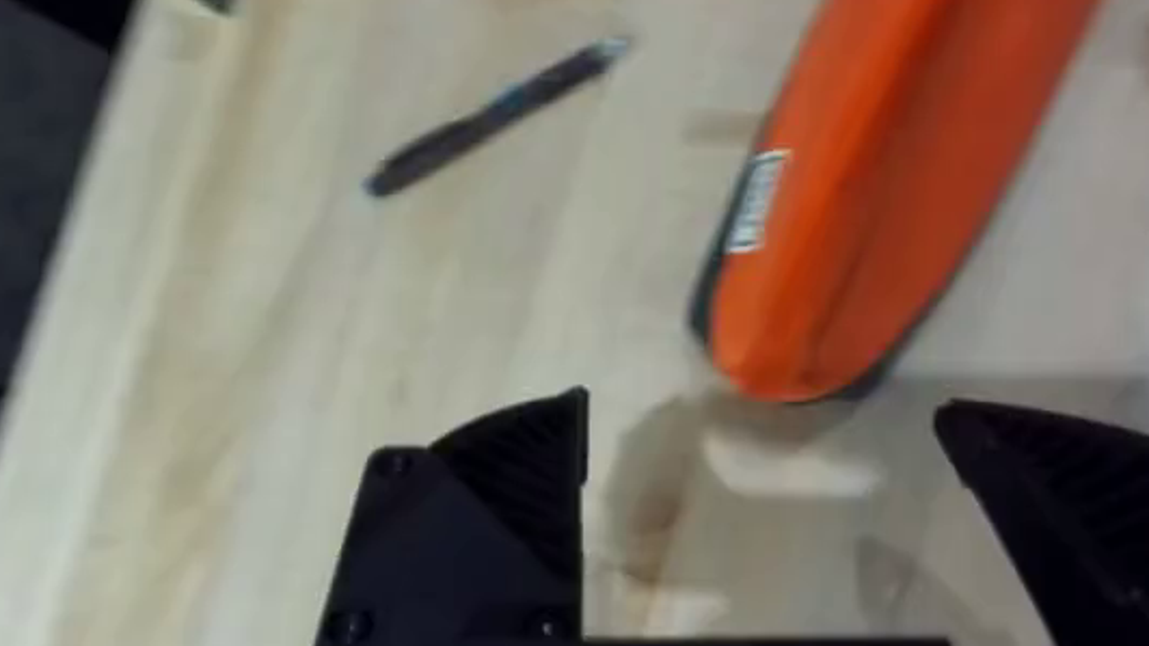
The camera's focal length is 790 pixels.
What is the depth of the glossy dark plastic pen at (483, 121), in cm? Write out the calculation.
True size ≈ 14.3 cm
Edge pixels: (368, 189), (623, 39)
Apparent size = sqrt((623 - 368)^2 + (189 - 39)^2) = 296 px
Distance from the camera = focal length * true size / apparent size = 790 * 14.3 / 296 = 38.2 cm
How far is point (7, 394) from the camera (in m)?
1.737
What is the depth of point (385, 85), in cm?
40.8
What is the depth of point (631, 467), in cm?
33.0
